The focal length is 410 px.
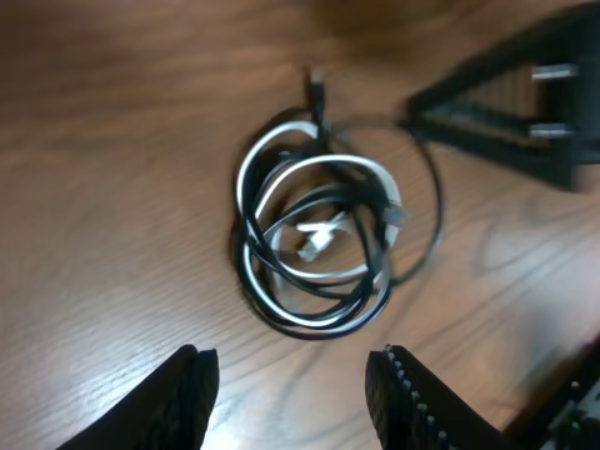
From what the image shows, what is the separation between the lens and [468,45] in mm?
380

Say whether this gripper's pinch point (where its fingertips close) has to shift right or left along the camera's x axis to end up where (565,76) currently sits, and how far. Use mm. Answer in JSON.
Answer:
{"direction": "right", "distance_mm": 97}

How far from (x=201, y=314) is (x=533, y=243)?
1.136ft

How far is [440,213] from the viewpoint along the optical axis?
1.180ft

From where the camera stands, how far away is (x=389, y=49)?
335 millimetres

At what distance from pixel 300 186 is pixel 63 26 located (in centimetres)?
17.3

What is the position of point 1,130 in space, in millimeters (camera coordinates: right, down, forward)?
(-158, -50, 211)

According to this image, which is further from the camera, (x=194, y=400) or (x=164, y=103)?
(x=164, y=103)

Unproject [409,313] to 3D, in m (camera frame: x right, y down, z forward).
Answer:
(0.091, 0.074, 0.341)

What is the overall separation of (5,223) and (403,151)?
0.922ft

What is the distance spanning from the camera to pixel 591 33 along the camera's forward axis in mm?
134

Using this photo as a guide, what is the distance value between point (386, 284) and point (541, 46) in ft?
0.682

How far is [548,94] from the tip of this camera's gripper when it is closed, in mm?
138

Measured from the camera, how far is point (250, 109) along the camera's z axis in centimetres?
27.8

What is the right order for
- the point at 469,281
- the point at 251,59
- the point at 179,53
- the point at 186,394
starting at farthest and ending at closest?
the point at 469,281 → the point at 251,59 → the point at 179,53 → the point at 186,394

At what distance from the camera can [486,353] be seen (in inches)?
15.16

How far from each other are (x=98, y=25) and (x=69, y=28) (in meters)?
0.015

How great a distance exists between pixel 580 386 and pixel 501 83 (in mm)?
407

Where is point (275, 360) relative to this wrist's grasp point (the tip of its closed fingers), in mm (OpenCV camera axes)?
(-15, 61, 189)

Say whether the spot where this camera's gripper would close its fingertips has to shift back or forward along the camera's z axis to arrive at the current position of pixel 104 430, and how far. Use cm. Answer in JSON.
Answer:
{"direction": "back", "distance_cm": 3.7}

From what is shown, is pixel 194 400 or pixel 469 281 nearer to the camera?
pixel 194 400

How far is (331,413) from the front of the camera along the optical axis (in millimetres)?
305

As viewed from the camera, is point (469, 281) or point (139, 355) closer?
point (139, 355)

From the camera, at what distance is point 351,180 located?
0.995 feet

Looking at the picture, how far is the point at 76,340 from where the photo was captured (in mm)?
227

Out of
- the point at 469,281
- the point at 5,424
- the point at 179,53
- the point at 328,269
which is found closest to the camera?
the point at 5,424

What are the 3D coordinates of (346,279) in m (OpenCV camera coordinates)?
(0.035, 0.041, 0.309)
